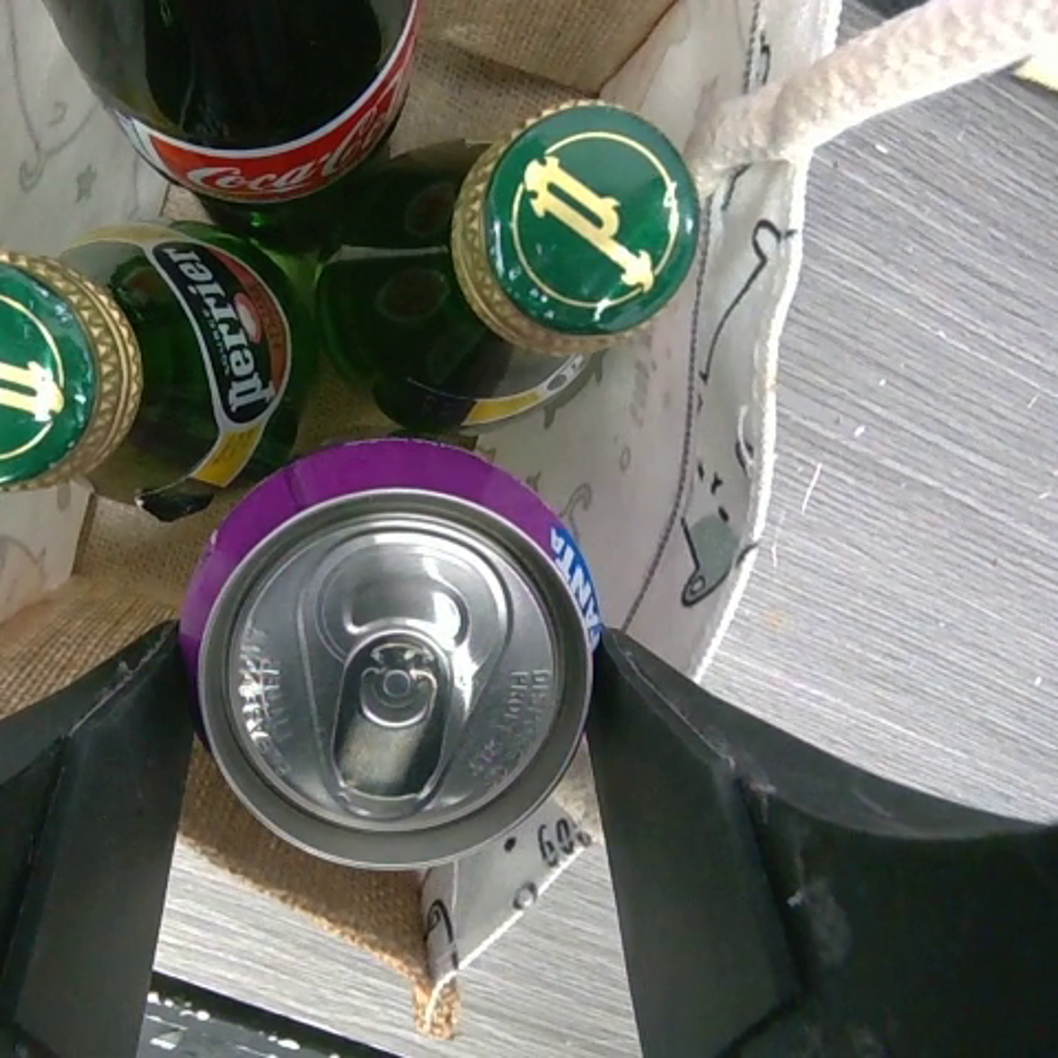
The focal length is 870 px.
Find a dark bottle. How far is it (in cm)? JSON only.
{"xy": [254, 100], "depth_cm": 11.7}
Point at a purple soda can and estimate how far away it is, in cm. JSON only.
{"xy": [393, 616], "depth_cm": 11.8}
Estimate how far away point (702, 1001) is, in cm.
8.8
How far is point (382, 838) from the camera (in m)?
0.123
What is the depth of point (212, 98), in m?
0.115
